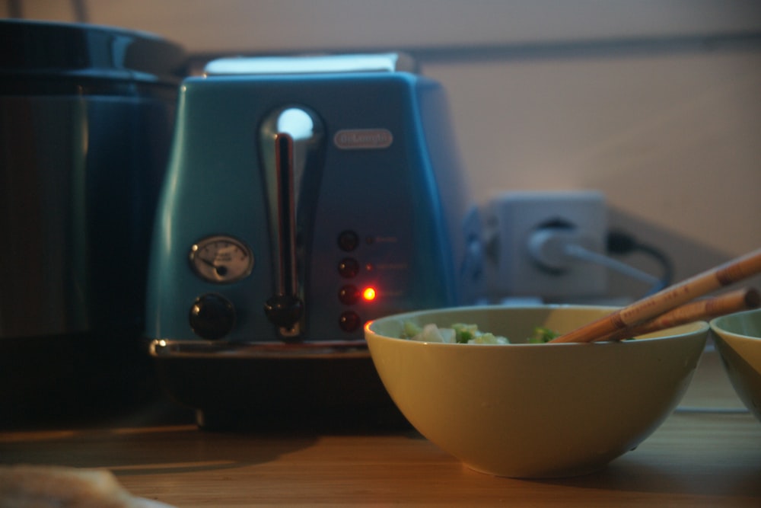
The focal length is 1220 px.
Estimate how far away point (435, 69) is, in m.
0.974
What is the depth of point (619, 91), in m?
0.961
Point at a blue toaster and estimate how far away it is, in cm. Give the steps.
Location: (301, 224)
Edges: (183, 400), (411, 62)
Span in the image = sqrt((411 - 183)^2 + (400 - 62)^2) = 408 px
Physical span ≈ 22.8 cm
Distance from the camera = focal length * physical span / span in the image = 1220 * 22.8 / 408 = 68.2 cm
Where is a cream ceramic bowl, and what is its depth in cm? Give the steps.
Location: (532, 388)
Edges: (383, 381), (681, 394)
Span in the image = sqrt((681 - 383)^2 + (394 - 381)^2) = 298 px
Physical span ≈ 14.1 cm
Distance from the camera = focal length * physical span / span in the image = 1220 * 14.1 / 298 = 57.7 cm
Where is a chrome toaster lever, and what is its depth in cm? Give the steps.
Location: (285, 245)
Edges: (282, 132), (287, 337)
Span in the image = sqrt((287 - 282)^2 + (337 - 132)^2) = 205 px
Physical span ≈ 11.2 cm
Distance from the camera = focal length * physical span / span in the image = 1220 * 11.2 / 205 = 66.7 cm
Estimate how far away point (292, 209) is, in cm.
67.6
